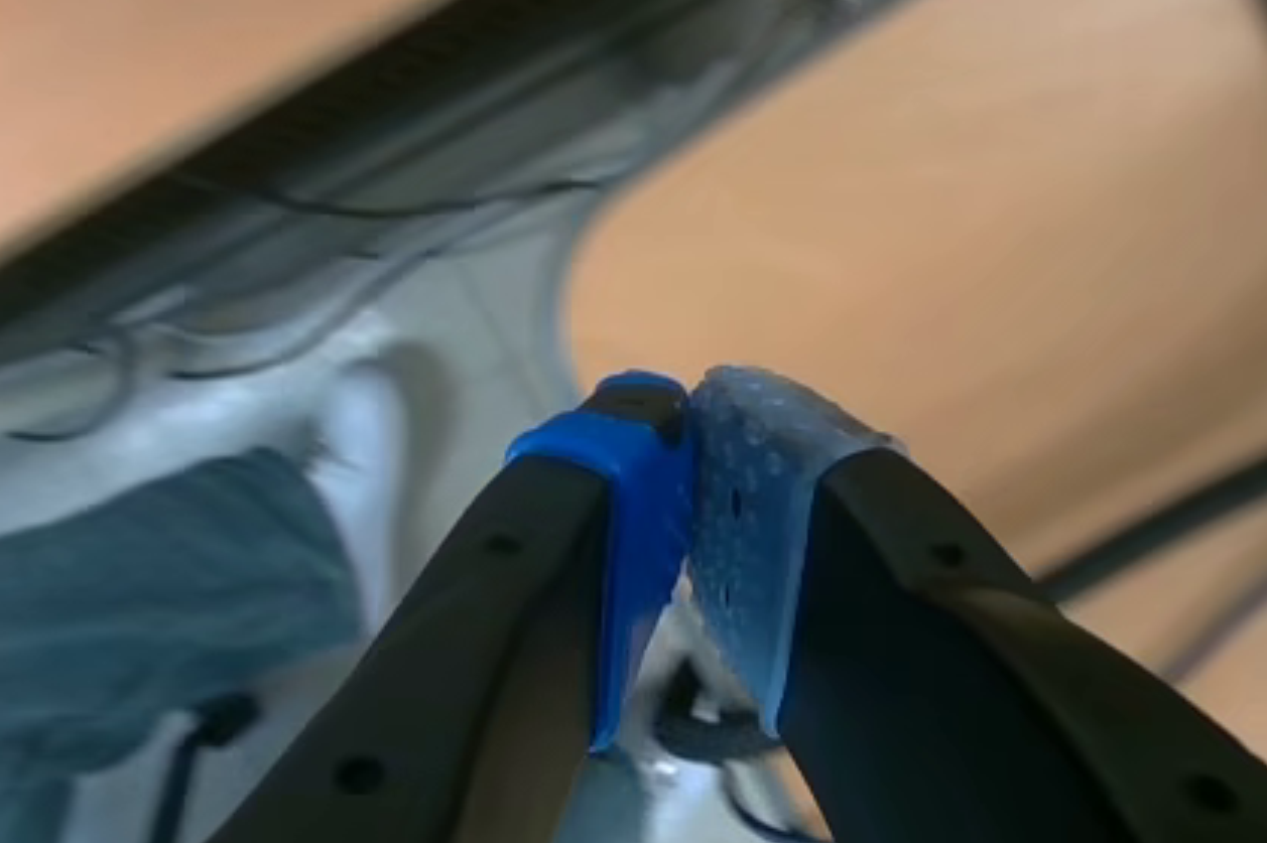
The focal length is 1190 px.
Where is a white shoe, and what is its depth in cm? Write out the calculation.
Pixel: (352, 466)
Endpoints: (320, 495), (398, 500)
Size in the image = √((398 - 320)² + (500 - 495)²) = 78 px
Actual size ≈ 7.0 cm
Distance from the camera = focal length × actual size / size in the image = 1190 × 7.0 / 78 = 106.8 cm
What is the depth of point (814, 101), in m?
0.365
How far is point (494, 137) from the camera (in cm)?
67.3
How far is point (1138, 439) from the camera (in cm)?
37.3
